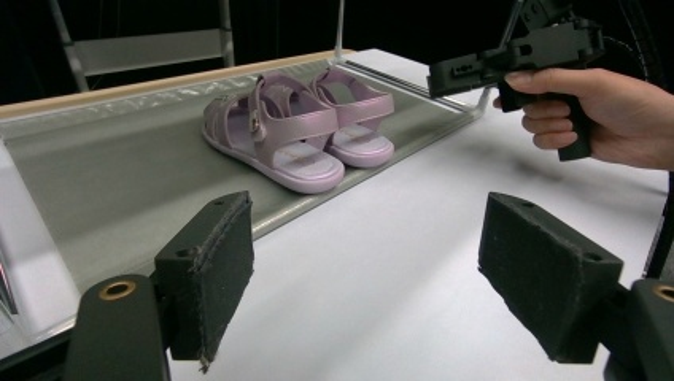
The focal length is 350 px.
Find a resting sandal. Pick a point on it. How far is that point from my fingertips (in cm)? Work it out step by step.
Where the fingertips would meet: pixel (366, 213), depth ≈ 11.4 cm
Resting sandal: pixel (256, 134), depth ≈ 26.1 cm
Ahead = object depth - fingertip depth = 26.1 - 11.4 = 14.7 cm
Right of the fingertips ≈ -7.0 cm
Down from the fingertips ≈ -5.0 cm
Distance = √(ahead² + right² + down²) = √(14.7² + (-7.0)² + (-5.0)²) = 17.0 cm
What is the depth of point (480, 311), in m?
0.21
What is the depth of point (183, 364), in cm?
16.9
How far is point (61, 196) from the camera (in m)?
0.26
